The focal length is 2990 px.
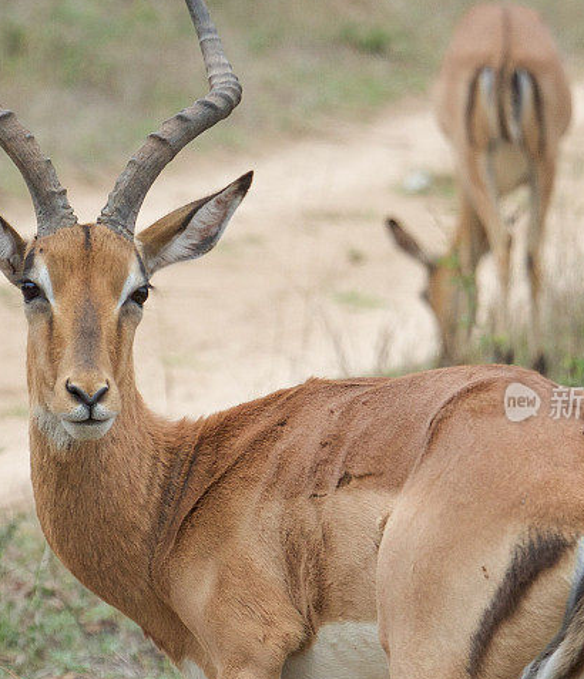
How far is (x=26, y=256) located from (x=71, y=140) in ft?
50.1

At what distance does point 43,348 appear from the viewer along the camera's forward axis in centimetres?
731

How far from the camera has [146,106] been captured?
82.5ft

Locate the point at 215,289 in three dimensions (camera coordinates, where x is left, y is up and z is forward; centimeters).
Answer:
(51, 33, 2003)

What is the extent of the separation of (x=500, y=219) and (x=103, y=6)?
12508 mm

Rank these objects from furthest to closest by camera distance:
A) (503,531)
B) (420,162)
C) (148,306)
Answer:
1. (420,162)
2. (148,306)
3. (503,531)

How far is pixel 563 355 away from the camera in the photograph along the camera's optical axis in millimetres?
16424

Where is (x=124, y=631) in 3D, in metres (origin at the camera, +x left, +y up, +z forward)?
(0.64, -1.12, 11.46)

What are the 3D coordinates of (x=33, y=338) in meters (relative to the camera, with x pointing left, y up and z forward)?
(0.65, 0.00, 7.47)

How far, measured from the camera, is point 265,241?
2179cm

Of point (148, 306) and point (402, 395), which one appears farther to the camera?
point (148, 306)

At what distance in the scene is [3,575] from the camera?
11023 millimetres

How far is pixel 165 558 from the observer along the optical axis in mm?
7221

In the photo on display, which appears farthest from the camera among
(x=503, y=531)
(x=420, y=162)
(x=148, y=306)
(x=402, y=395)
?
(x=420, y=162)

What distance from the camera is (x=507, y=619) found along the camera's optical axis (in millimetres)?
5654

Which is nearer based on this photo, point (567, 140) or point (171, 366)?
point (171, 366)

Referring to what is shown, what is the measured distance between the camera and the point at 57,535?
754 centimetres

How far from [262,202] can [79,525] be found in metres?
15.8

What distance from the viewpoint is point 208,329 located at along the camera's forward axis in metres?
18.7

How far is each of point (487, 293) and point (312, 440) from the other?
13876 mm

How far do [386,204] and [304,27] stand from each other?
23.1 feet

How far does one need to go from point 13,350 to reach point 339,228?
6.17m

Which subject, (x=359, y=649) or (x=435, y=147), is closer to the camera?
(x=359, y=649)
